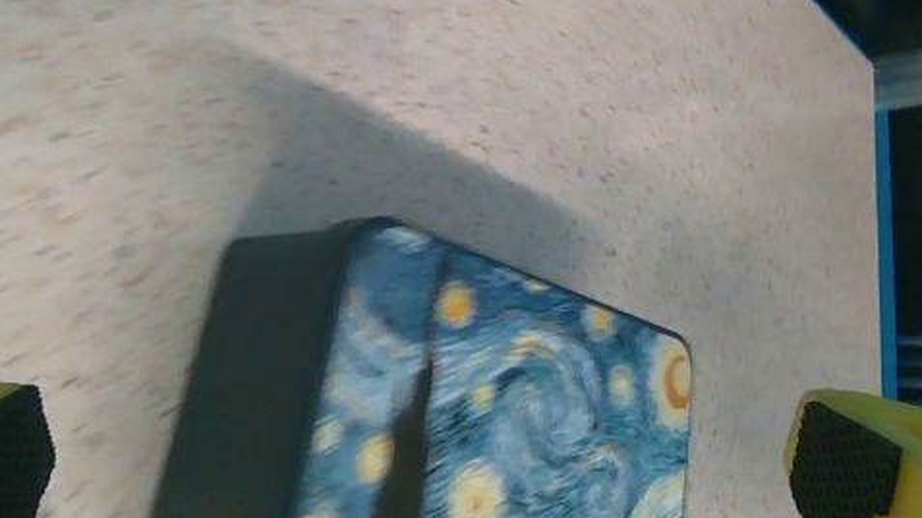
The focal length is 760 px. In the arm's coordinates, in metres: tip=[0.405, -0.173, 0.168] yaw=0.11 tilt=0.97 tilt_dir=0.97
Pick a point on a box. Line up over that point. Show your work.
Box: pixel (441, 441)
Going straight down, the gripper lands at: (26, 355)
Gap right in the image ≈ 0.085 m
Gap up in the image ≈ -0.021 m
Image right, in the arm's axes = (cos(yaw), sin(yaw)) = (cos(0.11), sin(0.11)) = (0.994, 0.110)
Image up, in the arm's axes = (-sin(yaw), cos(yaw)) = (-0.110, 0.994)
Move = gap right * image right + gap up * image up = 0.085 * (0.994, 0.110) + (-0.021) * (-0.110, 0.994) = (0.087, -0.012) m
Target = tip + move = (0.405, -0.173) + (0.087, -0.012) = (0.492, -0.185) m
Distance to move = sqrt(0.087^2 + (-0.012)^2) = 0.088 m
Lined up before moving (within 0.02 m)? 0.088 >= 0.02, so no
